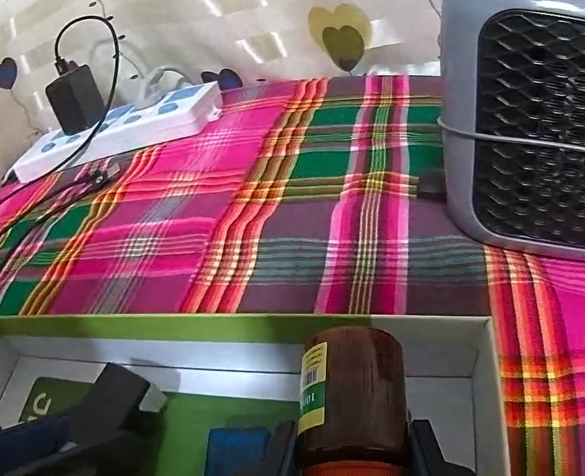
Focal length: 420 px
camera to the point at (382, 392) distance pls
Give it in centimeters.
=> 10.0 cm
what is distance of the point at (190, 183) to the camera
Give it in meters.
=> 0.289 m
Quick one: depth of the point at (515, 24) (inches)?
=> 4.5 in
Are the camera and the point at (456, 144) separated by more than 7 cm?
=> Yes
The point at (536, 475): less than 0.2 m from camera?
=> Yes
